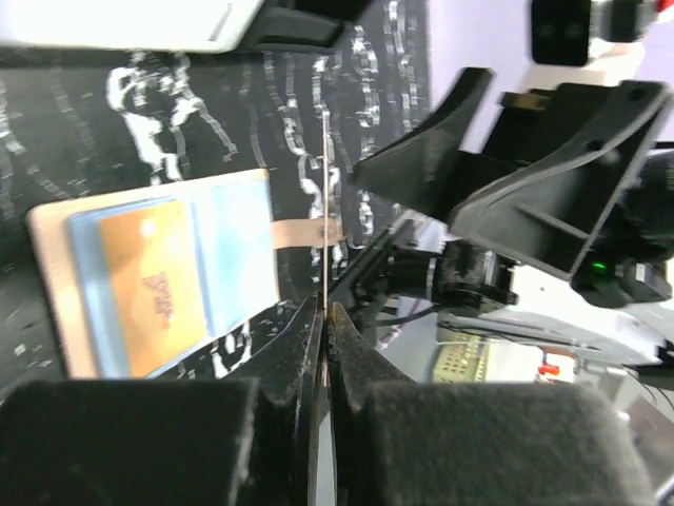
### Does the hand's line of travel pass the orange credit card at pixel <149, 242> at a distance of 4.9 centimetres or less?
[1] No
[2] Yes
[1]

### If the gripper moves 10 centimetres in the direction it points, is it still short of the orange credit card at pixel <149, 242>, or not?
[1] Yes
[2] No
[2]

